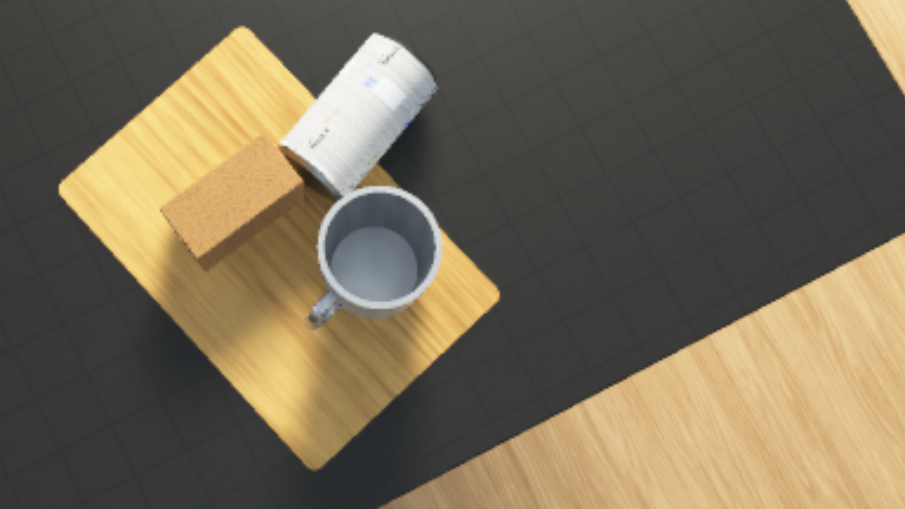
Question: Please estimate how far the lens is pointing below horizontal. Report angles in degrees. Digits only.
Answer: 80

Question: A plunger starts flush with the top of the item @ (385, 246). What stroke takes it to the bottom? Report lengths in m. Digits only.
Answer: 0.111

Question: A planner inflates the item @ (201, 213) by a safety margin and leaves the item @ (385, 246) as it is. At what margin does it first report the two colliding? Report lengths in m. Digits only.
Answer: 0.036

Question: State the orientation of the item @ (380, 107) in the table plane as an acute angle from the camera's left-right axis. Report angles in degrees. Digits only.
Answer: 52

